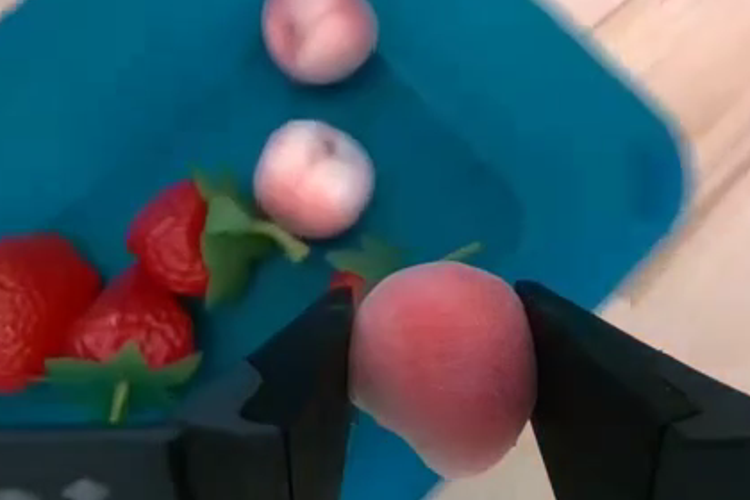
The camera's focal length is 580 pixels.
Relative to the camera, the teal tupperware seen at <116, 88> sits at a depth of 15.4 cm.
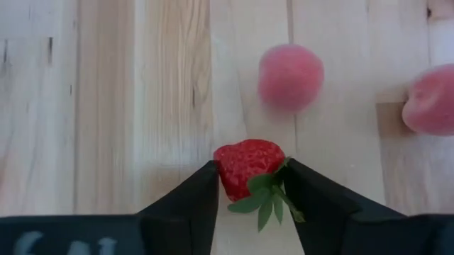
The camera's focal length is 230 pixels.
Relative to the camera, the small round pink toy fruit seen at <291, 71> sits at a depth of 10.0 cm.
